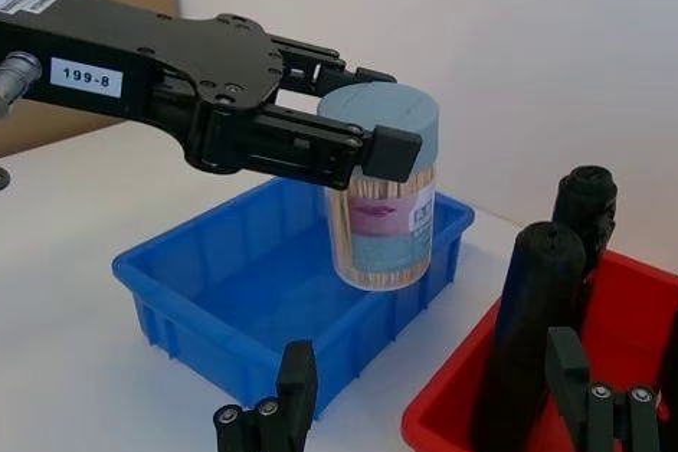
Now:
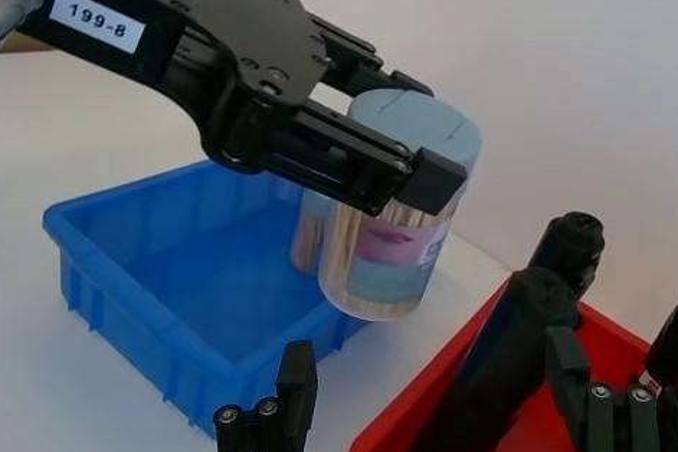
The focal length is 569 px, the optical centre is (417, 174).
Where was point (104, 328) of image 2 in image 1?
[182, 355]
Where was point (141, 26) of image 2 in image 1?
[120, 74]
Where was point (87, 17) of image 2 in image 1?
[77, 77]
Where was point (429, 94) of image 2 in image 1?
[391, 81]
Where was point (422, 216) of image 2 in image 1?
[398, 187]
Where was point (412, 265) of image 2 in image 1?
[403, 233]
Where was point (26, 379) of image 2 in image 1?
[125, 407]
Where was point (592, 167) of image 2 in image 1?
[607, 124]
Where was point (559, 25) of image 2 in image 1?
out of view
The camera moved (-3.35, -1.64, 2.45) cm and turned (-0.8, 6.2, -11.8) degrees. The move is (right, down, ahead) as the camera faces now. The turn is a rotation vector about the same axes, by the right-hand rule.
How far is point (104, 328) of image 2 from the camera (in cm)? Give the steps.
Match in image 1: (182, 355)
Lens distortion: small
With the camera's turn undone = (182, 355) rotated by (0.8, -6.2, 11.8) degrees = (74, 295)
Disparity in y = 295 - 328 = -33 px
Pixels from centre = 295 - 174 = 121 px
Depth = (focal length * move down - pixels from centre * move ahead) / disparity = (569 * (-1.64) - 121 * 2.45) / (-33) = (-933.16 - 296.45) / (-33) = -1229.61 / (-33) = 37.3 cm
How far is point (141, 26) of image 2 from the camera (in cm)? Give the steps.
Match in image 1: (120, 74)
Lens distortion: small
With the camera's turn undone = (120, 74) rotated by (0.8, -6.2, 11.8) degrees = (66, -10)
Disparity in x = 66 - 141 = -75 px
Pixels from centre = 66 - 417 = -351 px
Depth = (focal length * move right - pixels from centre * move ahead) / disparity = (569 * (-3.35) - (-351) * 2.45) / (-75) = (-1906.15 - (-859.95)) / (-75) = -1046.2 / (-75) = 13.9 cm
